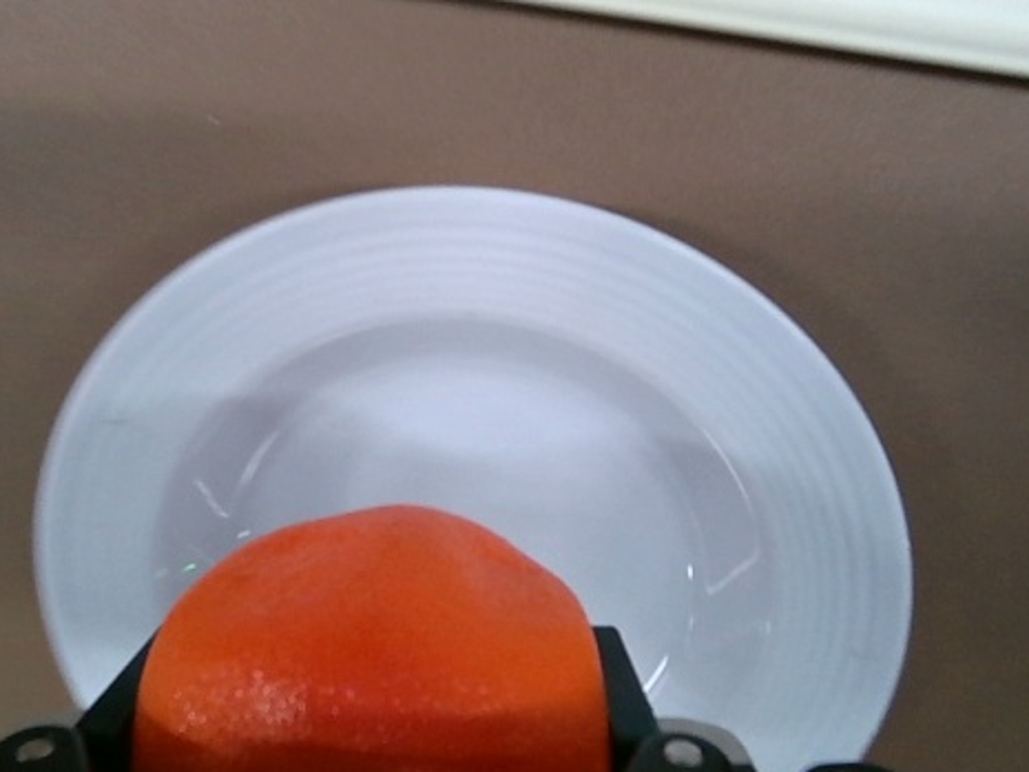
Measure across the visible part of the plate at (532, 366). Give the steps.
Actual size ≈ 20.6 cm
Opposite edges: (57, 420), (902, 516)
Apparent size = √((902 - 57)² + (516 - 420)²) = 850 px
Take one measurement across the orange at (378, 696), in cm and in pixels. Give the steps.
Actual size ≈ 6.3 cm
Opposite edges: (138, 696), (603, 696)
Apparent size = 603 - 138 = 465 px
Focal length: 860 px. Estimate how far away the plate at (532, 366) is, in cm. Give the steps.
Distance = focal length × actual size / apparent size = 860 × 20.6 / 850 = 20.8 cm
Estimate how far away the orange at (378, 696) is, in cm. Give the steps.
Distance = focal length × actual size / apparent size = 860 × 6.3 / 465 = 11.7 cm
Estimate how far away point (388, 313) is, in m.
0.20
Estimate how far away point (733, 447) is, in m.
0.21
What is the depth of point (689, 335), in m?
0.20
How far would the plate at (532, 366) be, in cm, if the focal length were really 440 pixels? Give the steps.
Distance = focal length × actual size / apparent size = 440 × 20.6 / 850 = 10.7 cm
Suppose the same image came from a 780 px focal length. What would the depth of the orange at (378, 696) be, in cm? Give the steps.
Distance = focal length × actual size / apparent size = 780 × 6.3 / 465 = 10.6 cm
